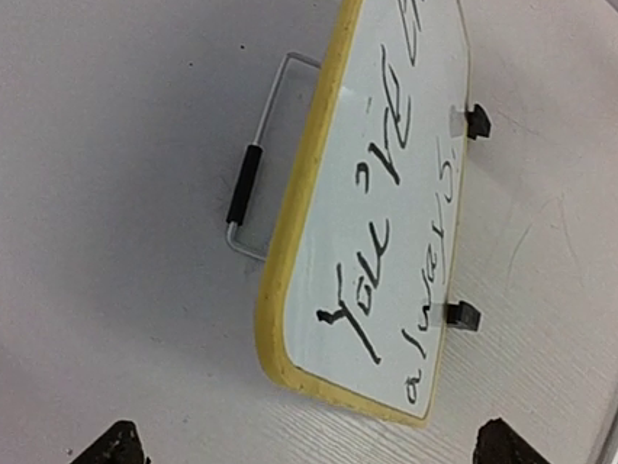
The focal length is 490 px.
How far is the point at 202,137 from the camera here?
0.318 meters

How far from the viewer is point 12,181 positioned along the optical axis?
0.889ft

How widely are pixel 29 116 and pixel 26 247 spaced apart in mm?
89

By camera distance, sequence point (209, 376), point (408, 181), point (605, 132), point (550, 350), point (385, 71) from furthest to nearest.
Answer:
point (605, 132)
point (550, 350)
point (209, 376)
point (408, 181)
point (385, 71)

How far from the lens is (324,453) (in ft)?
0.918

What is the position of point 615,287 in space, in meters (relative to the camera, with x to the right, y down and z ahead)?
(0.278, 0.055, 0.390)

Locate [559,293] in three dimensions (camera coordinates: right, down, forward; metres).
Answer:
(0.203, 0.053, 0.366)

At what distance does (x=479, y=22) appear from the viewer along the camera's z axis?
43.7 cm

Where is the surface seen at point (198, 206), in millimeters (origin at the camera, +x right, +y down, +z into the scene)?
(-69, -15, 303)

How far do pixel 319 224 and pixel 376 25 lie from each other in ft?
0.268

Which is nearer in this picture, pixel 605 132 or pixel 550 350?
pixel 550 350

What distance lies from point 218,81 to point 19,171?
0.491 ft

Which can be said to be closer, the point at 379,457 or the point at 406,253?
the point at 406,253

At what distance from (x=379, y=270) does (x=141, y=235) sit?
0.168m

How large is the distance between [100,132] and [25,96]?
63 millimetres

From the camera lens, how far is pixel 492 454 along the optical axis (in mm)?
87

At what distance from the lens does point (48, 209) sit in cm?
27.4

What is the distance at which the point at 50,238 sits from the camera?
27.0cm

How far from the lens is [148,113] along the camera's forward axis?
311 millimetres

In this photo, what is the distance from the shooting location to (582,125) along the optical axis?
439 millimetres

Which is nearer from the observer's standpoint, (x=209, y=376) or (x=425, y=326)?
(x=425, y=326)

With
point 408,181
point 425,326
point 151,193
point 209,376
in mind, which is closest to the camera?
point 408,181

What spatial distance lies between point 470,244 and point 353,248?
22.6 centimetres
